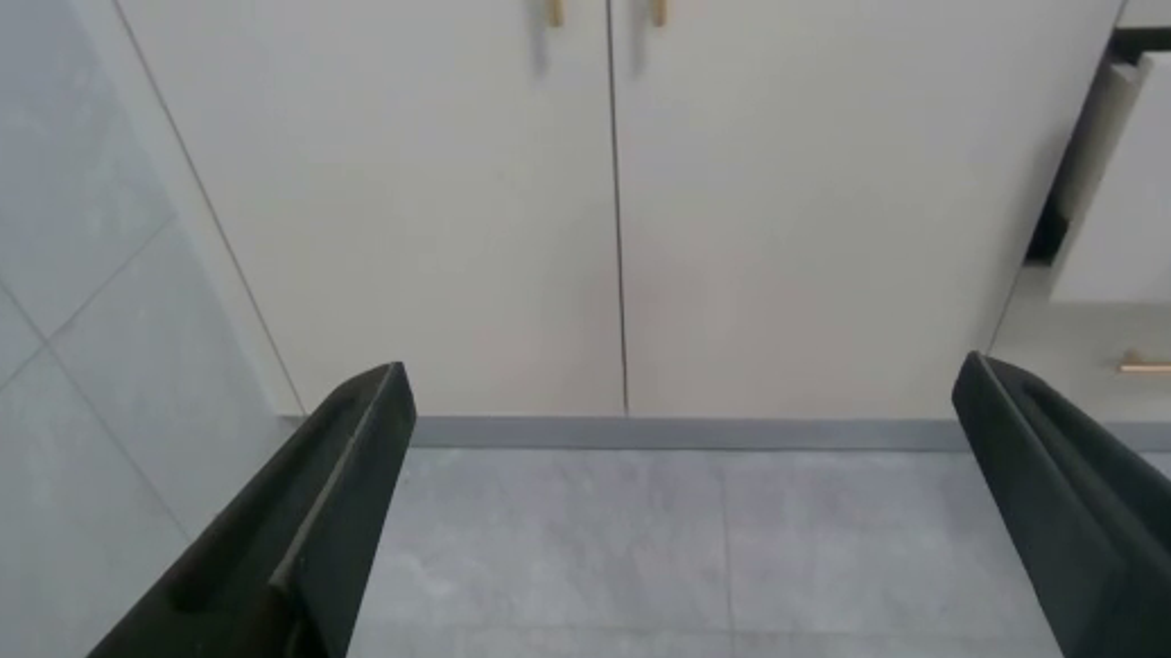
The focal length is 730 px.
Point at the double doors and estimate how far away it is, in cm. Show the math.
Location: (588, 204)
Edges: (213, 209), (1036, 209)
Size in pixels = 1036 - 213 = 823 px
True size ≈ 79.3 cm
Distance from the camera = focal length · true size / size in pixels = 730 · 79.3 / 823 = 70.3 cm
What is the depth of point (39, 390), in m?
0.559
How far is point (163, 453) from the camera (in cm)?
69.9
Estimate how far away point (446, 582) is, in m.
0.858
